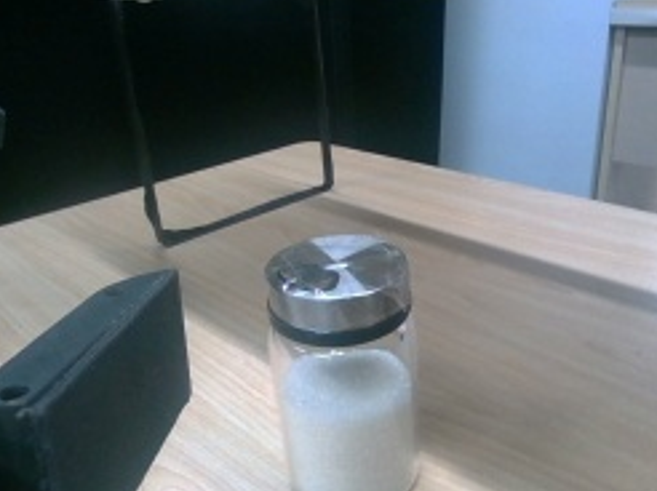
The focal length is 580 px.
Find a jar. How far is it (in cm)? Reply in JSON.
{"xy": [340, 377], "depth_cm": 28.8}
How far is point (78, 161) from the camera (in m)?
1.118
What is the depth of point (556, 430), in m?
0.383
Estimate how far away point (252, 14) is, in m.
1.301
